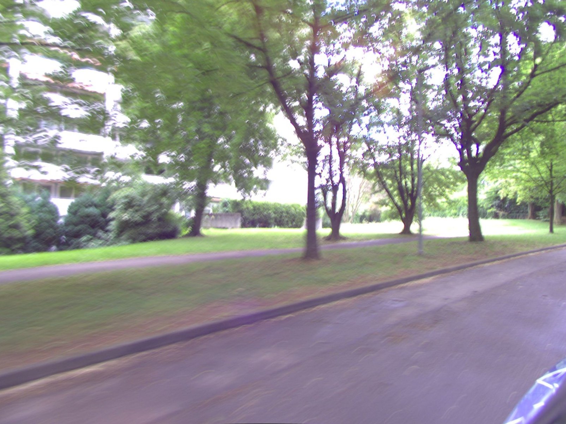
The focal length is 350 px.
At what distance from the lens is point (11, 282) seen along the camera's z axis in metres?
7.75

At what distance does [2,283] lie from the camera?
752cm

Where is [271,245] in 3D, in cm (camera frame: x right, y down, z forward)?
(-54, 156, 1699)

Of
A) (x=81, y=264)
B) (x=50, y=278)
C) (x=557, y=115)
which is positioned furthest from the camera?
(x=557, y=115)

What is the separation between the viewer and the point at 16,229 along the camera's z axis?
56.0 ft

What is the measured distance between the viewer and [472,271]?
8.77 m

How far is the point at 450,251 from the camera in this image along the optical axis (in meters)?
12.1

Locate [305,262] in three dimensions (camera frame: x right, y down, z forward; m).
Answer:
(0.57, 1.25, 9.07)

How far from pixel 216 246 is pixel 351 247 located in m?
5.94

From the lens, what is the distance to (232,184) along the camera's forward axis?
25742mm

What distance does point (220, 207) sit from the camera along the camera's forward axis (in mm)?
31837

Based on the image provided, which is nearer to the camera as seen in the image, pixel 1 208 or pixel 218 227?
pixel 1 208

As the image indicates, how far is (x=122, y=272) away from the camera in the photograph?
29.2ft

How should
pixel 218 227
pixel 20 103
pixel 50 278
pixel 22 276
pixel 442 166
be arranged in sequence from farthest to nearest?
1. pixel 218 227
2. pixel 442 166
3. pixel 22 276
4. pixel 50 278
5. pixel 20 103

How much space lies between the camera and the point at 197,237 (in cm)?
2115

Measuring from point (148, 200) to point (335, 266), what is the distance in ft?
49.9

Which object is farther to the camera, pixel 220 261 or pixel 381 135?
pixel 381 135

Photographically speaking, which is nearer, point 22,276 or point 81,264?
point 22,276

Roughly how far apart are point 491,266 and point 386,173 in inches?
662

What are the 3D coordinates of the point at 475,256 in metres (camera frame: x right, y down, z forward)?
(5.99, 1.33, 11.26)

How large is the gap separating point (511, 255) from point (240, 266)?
27.7 feet

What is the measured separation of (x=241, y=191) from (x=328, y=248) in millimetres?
11147

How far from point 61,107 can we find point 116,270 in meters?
4.67
